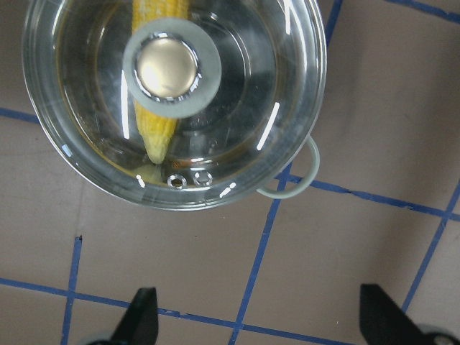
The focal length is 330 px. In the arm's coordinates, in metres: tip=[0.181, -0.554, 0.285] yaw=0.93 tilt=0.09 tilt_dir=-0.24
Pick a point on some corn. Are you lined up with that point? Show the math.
Corn: at (157, 130)
Spot straight below the gripper: (237, 198)
Error right in the picture: about -0.074 m
Error up in the picture: about 0.069 m
Picture right, in the arm's axes = (cos(yaw), sin(yaw)) = (cos(0.93), sin(0.93)) = (0.598, 0.802)
Picture up, in the arm's axes = (-sin(yaw), cos(yaw)) = (-0.802, 0.598)
Move = error right * picture right + error up * picture up = -0.074 * (0.598, 0.802) + 0.069 * (-0.802, 0.598) = (-0.100, -0.018) m
Goal = tip + move = (0.181, -0.554) + (-0.100, -0.018) = (0.081, -0.572) m
Distance to move = sqrt((-0.100)^2 + (-0.018)^2) = 0.102 m
Lined up (within 0.02 m)? 0.102 >= 0.02, so no
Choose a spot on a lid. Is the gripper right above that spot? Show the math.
Lid: at (237, 94)
Spot straight below the gripper: (237, 198)
Error right in the picture: about 0.006 m
Error up in the picture: about 0.103 m
Picture right, in the arm's axes = (cos(yaw), sin(yaw)) = (cos(0.93), sin(0.93)) = (0.598, 0.802)
Picture up, in the arm's axes = (-sin(yaw), cos(yaw)) = (-0.802, 0.598)
Move = error right * picture right + error up * picture up = 0.006 * (0.598, 0.802) + 0.103 * (-0.802, 0.598) = (-0.079, 0.066) m
Goal = tip + move = (0.181, -0.554) + (-0.079, 0.066) = (0.102, -0.488) m
Distance to move = sqrt((-0.079)^2 + 0.066^2) = 0.103 m
Lined up (within 0.02 m)? 0.103 >= 0.02, so no
